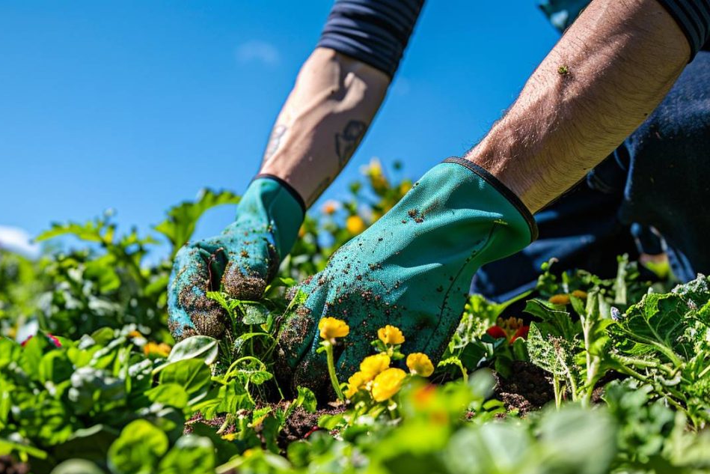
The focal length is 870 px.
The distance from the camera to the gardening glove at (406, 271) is 67.0 cm.
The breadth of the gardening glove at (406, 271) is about 10.3 cm.
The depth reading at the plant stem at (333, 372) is 59.3 cm.
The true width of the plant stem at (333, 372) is 0.4 cm.
